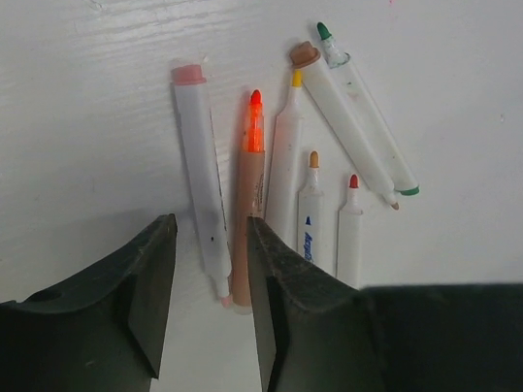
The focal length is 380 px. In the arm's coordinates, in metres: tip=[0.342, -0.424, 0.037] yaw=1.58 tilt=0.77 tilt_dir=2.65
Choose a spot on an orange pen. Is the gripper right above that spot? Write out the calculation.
Orange pen: at (250, 190)
Where the gripper would land: (193, 208)
Gap right in the image ~ 0.025 m
Gap up in the image ~ 0.007 m
Image right, in the arm's axes = (cos(yaw), sin(yaw)) = (cos(1.58), sin(1.58)) = (-0.009, 1.000)
Image up, in the arm's axes = (-sin(yaw), cos(yaw)) = (-1.000, -0.009)
Move = gap right * image right + gap up * image up = 0.025 * (-0.009, 1.000) + 0.007 * (-1.000, -0.009) = (-0.007, 0.025) m
New position = tip + move = (0.342, -0.424) + (-0.007, 0.025) = (0.335, -0.399) m
Length of the move = sqrt((-0.007)**2 + 0.025**2) = 0.026 m
Lined up (within 0.02 m)? 0.026 >= 0.02, so no
